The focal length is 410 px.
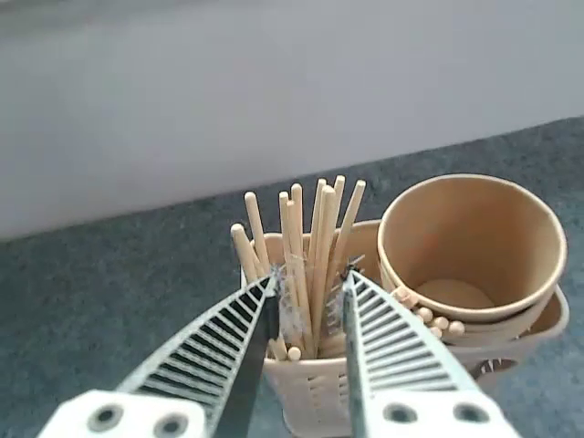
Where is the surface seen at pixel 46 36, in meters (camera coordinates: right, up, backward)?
(-0.187, 0.138, -0.316)

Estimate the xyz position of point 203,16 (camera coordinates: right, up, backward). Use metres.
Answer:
(-0.070, 0.159, -0.327)

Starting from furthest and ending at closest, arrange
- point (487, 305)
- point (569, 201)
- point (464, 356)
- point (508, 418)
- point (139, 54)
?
1. point (569, 201)
2. point (139, 54)
3. point (508, 418)
4. point (487, 305)
5. point (464, 356)

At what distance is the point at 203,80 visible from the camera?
37.1 cm

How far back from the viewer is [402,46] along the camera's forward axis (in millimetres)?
381

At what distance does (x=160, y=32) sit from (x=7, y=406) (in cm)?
33.5

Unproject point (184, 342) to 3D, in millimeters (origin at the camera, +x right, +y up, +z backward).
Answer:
(-25, -30, -98)

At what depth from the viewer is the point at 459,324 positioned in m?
0.160

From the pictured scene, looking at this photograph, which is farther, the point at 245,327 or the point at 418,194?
the point at 418,194

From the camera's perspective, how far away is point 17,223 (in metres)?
0.460

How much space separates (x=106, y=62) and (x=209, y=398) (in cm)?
33.4

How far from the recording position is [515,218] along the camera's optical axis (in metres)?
0.194

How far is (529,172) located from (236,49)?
334mm

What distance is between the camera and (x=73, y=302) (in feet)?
1.333

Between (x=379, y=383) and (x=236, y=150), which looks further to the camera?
(x=236, y=150)

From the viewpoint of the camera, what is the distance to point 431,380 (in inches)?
3.32

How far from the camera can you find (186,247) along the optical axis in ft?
1.432

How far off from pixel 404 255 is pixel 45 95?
1.067ft

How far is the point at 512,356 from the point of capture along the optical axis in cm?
19.3

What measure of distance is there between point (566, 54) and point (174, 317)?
0.466m

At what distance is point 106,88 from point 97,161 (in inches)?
3.49

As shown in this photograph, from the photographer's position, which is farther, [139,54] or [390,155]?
[390,155]

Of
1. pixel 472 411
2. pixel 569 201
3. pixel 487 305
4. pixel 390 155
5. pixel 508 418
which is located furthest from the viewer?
pixel 390 155
